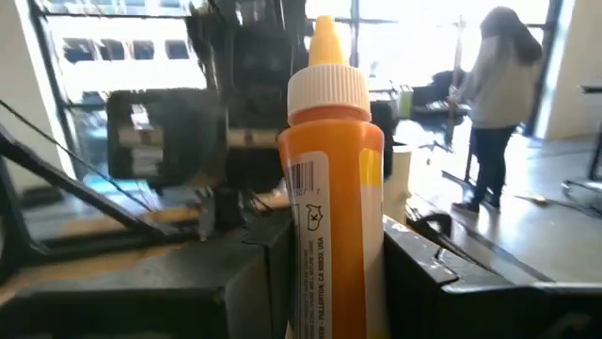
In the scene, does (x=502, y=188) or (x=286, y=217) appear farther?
(x=502, y=188)

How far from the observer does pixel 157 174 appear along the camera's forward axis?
0.582 feet

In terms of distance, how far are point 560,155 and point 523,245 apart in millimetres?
2529

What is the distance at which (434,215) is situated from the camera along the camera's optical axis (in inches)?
24.33

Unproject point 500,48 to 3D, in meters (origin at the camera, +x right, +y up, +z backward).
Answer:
(1.255, 0.786, -1.953)

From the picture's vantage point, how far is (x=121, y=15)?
2.793 metres

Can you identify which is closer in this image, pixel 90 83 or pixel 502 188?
pixel 502 188

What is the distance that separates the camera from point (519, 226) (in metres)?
2.295

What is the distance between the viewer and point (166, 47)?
9.677 ft

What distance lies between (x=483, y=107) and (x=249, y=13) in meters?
2.328

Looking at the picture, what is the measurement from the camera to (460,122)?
3.699 metres

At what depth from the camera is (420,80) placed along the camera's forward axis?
364.8 cm

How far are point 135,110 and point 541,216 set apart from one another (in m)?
3.040

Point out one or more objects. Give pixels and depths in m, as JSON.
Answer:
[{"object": "bottle", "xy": [334, 207], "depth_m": 0.079}, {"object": "white cap", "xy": [328, 89], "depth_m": 0.082}]

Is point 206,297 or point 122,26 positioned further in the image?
point 122,26

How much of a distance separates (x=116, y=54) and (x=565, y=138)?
19.551 ft

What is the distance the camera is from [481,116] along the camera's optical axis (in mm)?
2156

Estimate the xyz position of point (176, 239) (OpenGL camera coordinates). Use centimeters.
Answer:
(-25.5, -13.6, -59.4)
